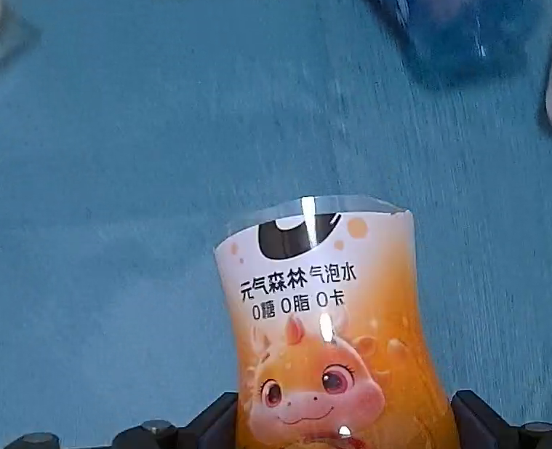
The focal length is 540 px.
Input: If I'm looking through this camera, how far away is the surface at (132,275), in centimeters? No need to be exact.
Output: 20 centimeters
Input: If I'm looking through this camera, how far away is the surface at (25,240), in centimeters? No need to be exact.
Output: 21 centimeters
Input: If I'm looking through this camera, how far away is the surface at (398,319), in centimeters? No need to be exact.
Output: 13 centimeters
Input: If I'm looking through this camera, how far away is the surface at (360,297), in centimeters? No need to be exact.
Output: 12 centimeters
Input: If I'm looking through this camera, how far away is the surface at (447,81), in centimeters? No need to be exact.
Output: 24 centimeters
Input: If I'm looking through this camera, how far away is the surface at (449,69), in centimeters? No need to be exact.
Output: 23 centimeters
